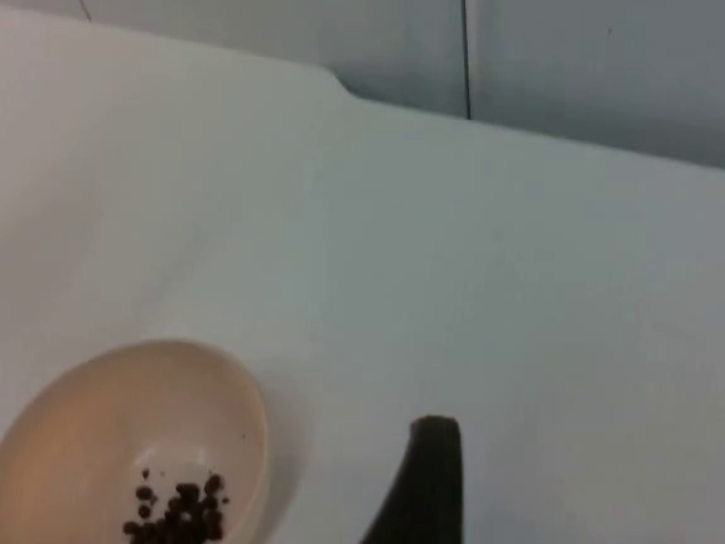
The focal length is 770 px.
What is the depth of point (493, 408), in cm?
46.5
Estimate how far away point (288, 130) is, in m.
0.653
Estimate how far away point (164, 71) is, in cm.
72.7
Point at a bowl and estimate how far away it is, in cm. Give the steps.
Location: (169, 410)
Edges: (134, 345), (134, 519)
Size in pixels = 519 - 345 = 174 px
Physical size ≈ 10.1 cm
Distance = focal length * physical size / size in pixels = 770 * 10.1 / 174 = 44.7 cm
